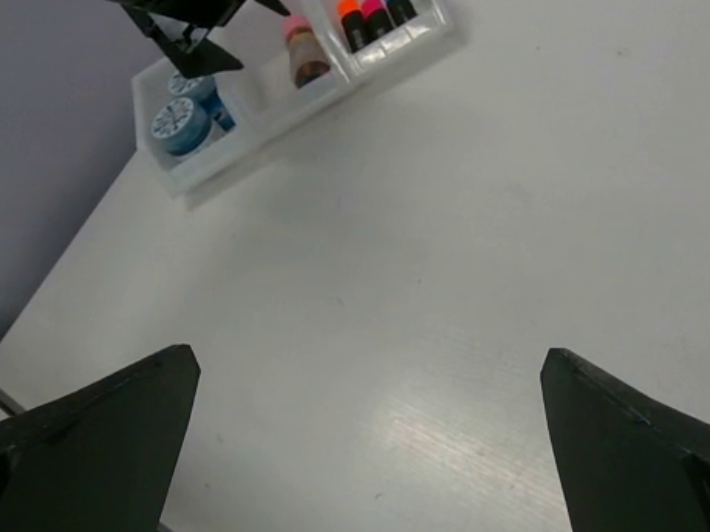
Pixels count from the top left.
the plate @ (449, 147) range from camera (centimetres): Not in frame.
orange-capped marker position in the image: (348, 22)
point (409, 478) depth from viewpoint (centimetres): 44
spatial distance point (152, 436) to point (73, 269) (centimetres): 71
